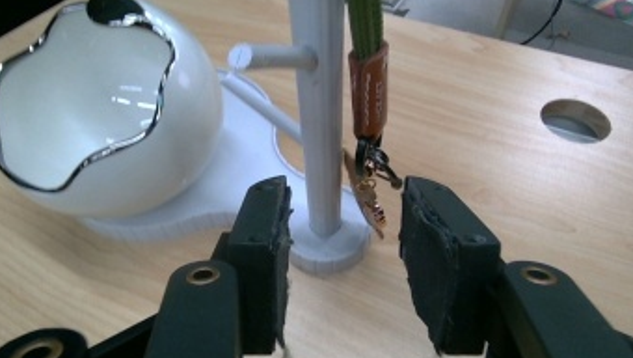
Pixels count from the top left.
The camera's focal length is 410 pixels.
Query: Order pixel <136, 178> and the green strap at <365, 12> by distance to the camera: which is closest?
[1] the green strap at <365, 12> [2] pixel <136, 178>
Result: [1] the green strap at <365, 12>
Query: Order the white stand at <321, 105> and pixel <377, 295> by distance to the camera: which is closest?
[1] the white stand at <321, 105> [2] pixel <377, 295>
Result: [1] the white stand at <321, 105>
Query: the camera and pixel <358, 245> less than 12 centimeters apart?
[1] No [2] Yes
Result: [1] No
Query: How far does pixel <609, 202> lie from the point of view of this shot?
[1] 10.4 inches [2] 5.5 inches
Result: [1] 10.4 inches
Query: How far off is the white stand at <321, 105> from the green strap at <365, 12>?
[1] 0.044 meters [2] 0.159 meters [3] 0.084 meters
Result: [3] 0.084 meters
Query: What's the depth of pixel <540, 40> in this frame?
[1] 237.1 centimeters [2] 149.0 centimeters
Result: [2] 149.0 centimeters
